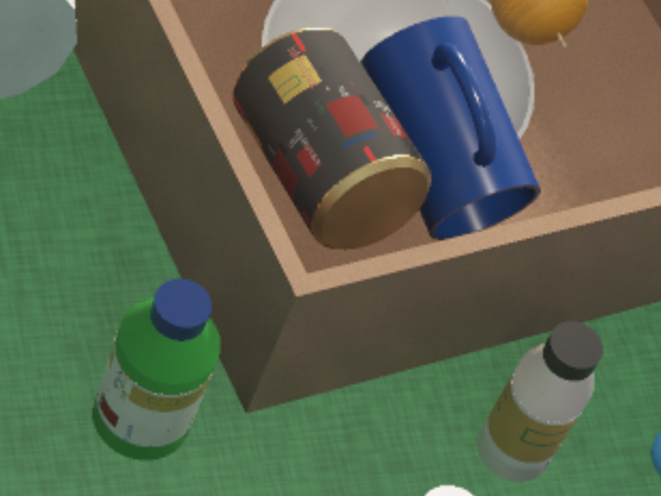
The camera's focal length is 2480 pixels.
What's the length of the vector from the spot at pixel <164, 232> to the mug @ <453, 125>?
Around 0.18 meters, point to point.
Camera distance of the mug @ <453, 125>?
Roughly 1.39 meters.
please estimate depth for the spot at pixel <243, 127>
The camera is 1.50 meters from the spot at pixel <243, 127>.
